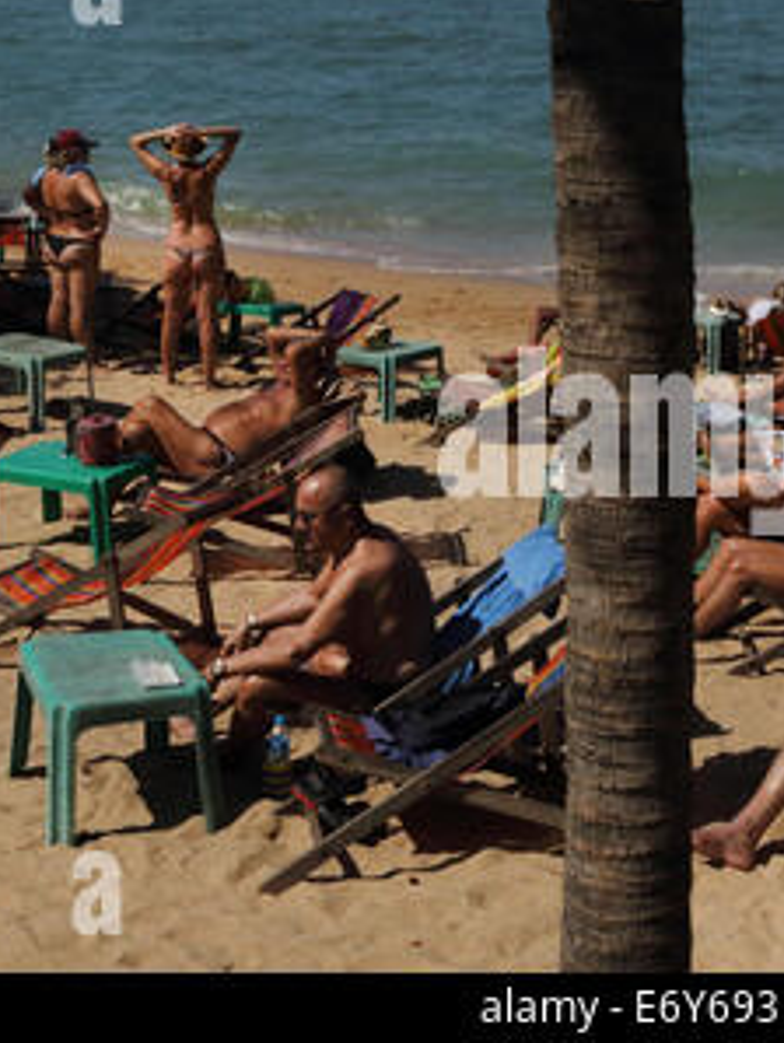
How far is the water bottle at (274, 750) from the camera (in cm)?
534.4
